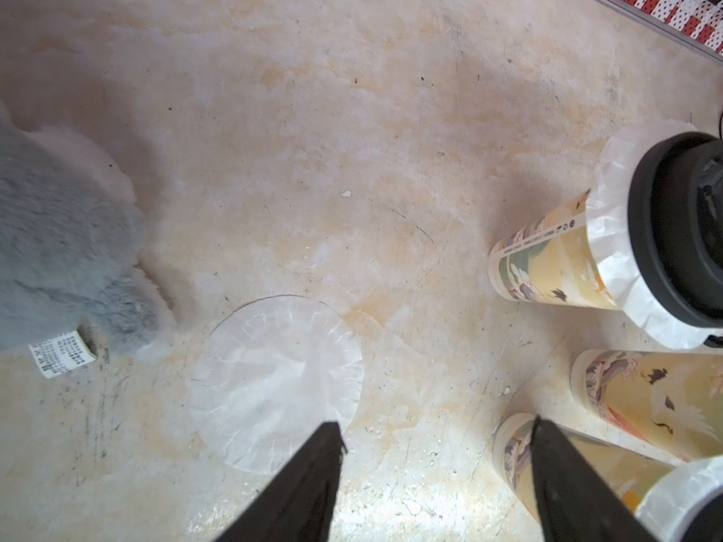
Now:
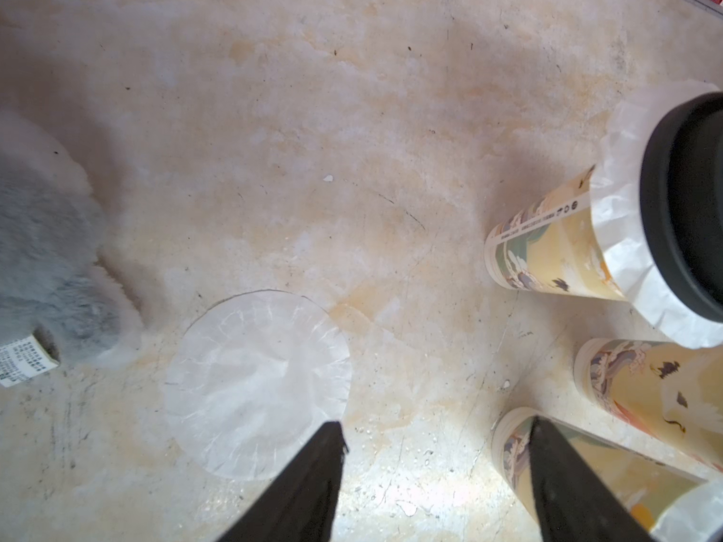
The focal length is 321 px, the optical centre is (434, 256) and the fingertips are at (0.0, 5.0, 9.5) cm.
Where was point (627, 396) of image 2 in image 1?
[620, 402]
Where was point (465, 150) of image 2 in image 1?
[471, 171]
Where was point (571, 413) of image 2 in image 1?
[567, 420]
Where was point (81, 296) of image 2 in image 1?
[125, 294]
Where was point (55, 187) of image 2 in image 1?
[111, 196]
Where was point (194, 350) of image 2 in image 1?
[220, 349]
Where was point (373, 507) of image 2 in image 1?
[380, 505]
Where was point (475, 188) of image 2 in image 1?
[480, 206]
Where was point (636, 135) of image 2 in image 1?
[624, 165]
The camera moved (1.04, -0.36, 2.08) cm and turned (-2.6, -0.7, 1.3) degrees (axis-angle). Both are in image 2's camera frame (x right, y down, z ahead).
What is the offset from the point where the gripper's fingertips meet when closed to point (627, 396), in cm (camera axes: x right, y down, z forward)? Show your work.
Match in image 1: (620, 402)
Lens distortion: small, but non-square pixels can throw off triangulation
Estimated depth ≈ 24.2 cm
Right of the camera ≈ 14.6 cm
Down from the camera ≈ 9.9 cm
Offset = (right, down, depth) - fingertips = (14.6, 9.9, 24.2) - (0.0, 5.0, 9.5) = (14.6, 4.9, 14.7) cm
Between the fingers? no
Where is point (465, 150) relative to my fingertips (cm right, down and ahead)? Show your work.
Match in image 1: (471, 171)
Lens distortion: small
With the camera's turn undone = (471, 171) rotated by (2.6, 0.7, -1.3) degrees = (473, 154)
Shift in x = 473 - 465 = 8 px, too small to triangulate
Estimated depth ≈ 29.5 cm
Right of the camera ≈ 2.9 cm
Down from the camera ≈ -9.1 cm
Offset = (right, down, depth) - fingertips = (2.9, -9.1, 29.5) - (0.0, 5.0, 9.5) = (2.9, -14.1, 20.0) cm
Between the fingers? no
